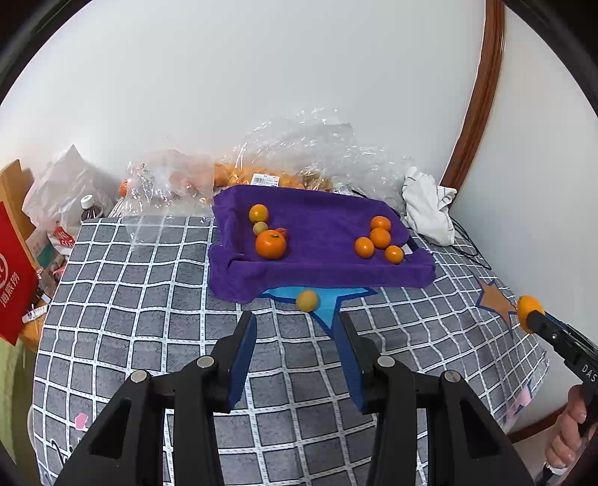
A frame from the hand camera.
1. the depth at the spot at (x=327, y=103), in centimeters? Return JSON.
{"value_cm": 45.7}
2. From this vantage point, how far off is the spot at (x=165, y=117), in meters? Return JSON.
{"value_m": 0.391}
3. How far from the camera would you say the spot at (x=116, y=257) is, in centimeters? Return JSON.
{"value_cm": 26.4}
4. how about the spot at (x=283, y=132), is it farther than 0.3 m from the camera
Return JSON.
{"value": true}
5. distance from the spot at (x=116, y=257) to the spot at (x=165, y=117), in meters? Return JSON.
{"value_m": 0.348}
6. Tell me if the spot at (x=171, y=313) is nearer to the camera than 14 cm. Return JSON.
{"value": false}
